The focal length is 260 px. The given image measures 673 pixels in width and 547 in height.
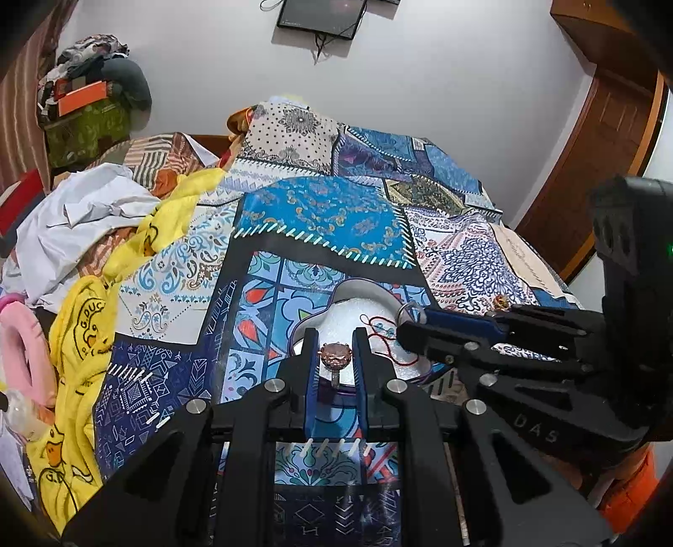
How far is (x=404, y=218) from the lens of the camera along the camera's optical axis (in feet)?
1.198

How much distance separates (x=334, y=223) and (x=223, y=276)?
0.154 metres

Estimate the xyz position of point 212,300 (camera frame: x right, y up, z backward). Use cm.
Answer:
(-11.3, -2.6, -21.4)

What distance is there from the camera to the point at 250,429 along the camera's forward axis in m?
0.058

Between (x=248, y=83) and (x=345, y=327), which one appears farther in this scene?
(x=248, y=83)

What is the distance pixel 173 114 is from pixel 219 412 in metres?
1.692

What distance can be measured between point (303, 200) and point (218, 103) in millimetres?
1339

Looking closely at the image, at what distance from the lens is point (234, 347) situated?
18.1 cm

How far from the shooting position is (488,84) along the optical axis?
1.125 meters

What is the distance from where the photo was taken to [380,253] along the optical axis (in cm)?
30.9

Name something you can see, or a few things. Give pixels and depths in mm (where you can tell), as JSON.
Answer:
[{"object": "large pink stone", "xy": [335, 356], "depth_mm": 123}, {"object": "heart-shaped box", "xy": [358, 288], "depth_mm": 214}, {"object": "wooden door", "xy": [610, 126]}]

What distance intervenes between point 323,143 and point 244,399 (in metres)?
0.632

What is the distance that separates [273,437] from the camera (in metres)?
0.065

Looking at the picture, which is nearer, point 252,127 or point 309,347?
point 309,347

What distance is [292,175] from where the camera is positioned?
0.527 meters

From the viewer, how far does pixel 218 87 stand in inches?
41.48

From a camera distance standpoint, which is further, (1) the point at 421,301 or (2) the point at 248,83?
(2) the point at 248,83

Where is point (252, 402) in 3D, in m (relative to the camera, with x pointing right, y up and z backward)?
(-0.026, -0.040, -0.069)
